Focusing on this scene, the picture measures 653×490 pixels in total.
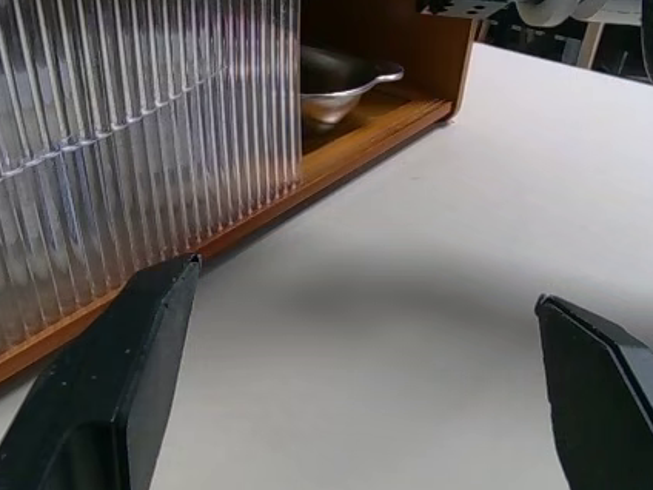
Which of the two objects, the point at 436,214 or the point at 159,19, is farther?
the point at 436,214

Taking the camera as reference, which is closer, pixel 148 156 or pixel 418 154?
pixel 148 156

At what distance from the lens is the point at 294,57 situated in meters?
0.320

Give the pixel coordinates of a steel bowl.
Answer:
[334,82]

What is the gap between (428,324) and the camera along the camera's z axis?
298mm

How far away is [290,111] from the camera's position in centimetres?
33.2

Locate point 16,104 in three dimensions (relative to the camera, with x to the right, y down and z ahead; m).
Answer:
(-0.106, -0.048, 0.207)

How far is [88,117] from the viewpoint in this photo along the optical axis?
0.232 meters

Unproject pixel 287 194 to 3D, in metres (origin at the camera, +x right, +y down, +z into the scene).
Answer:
(-0.023, -0.029, 0.358)

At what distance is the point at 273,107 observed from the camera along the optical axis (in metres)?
0.319

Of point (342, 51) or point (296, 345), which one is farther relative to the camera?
point (342, 51)

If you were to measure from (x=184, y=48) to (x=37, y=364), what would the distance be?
147 mm

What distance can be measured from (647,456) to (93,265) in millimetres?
231

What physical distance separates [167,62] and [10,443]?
0.215 meters

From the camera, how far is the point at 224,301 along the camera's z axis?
303 mm

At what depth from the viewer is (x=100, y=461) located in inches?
2.71

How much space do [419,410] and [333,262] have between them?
0.109 m

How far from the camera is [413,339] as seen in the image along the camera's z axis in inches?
11.36
